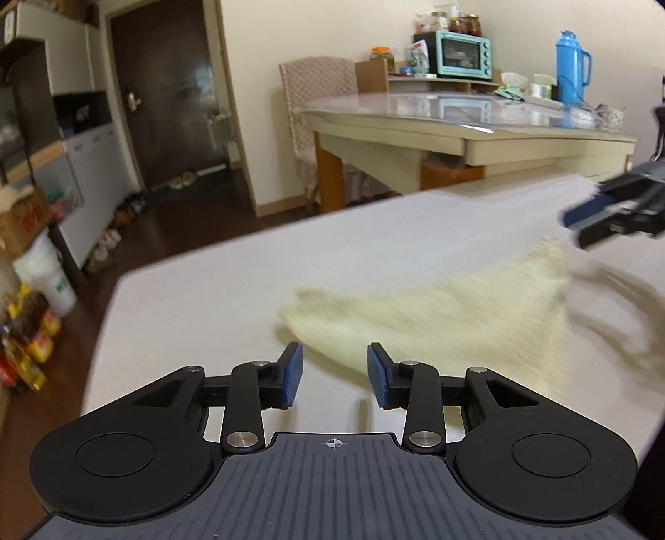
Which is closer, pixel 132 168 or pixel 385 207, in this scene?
pixel 385 207

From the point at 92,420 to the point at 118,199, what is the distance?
2998 millimetres

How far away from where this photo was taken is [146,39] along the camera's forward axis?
2002 millimetres

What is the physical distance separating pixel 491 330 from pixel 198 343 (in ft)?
0.706

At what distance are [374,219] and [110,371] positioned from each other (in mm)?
317

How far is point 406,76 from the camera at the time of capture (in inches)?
58.99

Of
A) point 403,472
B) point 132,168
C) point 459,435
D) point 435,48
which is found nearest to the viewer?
point 403,472

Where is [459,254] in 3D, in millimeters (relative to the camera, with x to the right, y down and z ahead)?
(123, -20, 286)

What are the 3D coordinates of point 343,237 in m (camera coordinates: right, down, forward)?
(0.011, -0.039, 0.332)

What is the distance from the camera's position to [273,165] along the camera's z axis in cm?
179.5

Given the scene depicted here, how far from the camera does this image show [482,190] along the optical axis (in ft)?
1.357

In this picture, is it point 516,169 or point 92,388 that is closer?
point 92,388

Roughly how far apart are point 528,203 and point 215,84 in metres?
3.067

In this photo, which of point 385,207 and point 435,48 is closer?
point 385,207

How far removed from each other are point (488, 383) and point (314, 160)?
1.491 metres

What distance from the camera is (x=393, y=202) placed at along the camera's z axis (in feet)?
1.294

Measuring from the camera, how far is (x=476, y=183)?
1.426ft

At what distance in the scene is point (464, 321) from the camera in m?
0.198

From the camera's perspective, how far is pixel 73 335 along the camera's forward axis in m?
1.164

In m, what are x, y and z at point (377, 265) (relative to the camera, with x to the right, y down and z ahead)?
(0.041, -0.008, 0.284)

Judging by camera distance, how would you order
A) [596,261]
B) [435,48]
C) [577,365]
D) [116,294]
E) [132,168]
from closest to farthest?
[577,365] < [596,261] < [116,294] < [435,48] < [132,168]

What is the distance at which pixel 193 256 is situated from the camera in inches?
13.23

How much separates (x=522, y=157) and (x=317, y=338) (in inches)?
19.35
